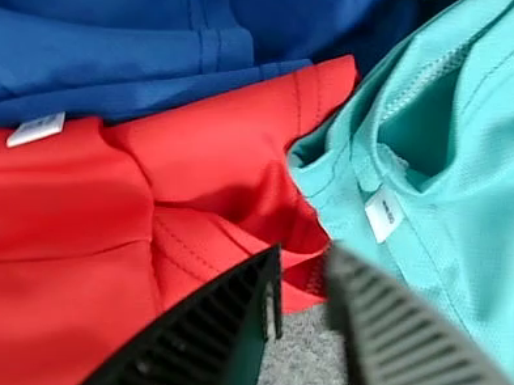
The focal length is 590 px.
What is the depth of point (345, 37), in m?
0.200
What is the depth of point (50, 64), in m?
0.163
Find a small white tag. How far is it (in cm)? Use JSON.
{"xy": [43, 127], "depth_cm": 15.5}
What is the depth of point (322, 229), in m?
0.186
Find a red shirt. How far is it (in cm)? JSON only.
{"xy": [43, 249], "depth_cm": 15.8}
